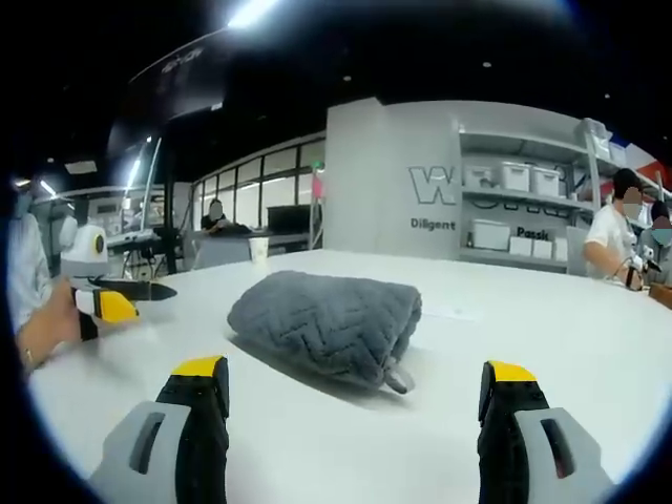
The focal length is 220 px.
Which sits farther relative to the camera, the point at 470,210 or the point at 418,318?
the point at 470,210

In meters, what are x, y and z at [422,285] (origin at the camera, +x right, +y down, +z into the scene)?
(0.177, 0.055, 0.506)

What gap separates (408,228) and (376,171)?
0.810m

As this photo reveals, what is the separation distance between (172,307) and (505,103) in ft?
11.077

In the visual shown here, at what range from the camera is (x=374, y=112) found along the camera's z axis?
244.7cm

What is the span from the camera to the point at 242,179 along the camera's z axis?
456.1cm

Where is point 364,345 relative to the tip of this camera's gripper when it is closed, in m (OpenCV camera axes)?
(0.001, 0.008, 0.032)

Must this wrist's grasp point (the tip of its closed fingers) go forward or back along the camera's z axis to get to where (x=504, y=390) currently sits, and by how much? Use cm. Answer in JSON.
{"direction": "back", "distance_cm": 6.5}

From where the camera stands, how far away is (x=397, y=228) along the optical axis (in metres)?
2.634

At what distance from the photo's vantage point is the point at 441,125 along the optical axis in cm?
218.3

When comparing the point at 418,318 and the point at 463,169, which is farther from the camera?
the point at 463,169

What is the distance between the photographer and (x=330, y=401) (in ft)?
0.505

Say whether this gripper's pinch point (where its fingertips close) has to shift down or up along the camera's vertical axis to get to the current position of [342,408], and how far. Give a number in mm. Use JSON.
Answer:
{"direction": "down", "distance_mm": 60}

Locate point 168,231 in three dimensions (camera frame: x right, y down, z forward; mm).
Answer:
(-564, -95, 524)

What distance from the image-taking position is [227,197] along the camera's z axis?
489.0 cm

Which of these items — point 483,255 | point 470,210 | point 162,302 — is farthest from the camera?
point 470,210

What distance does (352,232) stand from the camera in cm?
278.1

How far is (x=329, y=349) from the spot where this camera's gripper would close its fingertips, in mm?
46

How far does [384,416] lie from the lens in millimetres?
137

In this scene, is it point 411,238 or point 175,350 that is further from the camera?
point 411,238

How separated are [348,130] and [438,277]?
8.920 feet

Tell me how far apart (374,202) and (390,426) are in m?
2.678

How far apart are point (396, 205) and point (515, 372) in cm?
267.6

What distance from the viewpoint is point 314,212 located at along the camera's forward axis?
2753 mm

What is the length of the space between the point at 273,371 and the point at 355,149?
2896 mm

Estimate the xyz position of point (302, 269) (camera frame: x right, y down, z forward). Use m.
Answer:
(-0.133, 0.022, 0.649)

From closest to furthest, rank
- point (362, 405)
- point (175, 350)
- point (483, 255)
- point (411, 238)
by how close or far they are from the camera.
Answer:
point (362, 405) < point (175, 350) < point (483, 255) < point (411, 238)
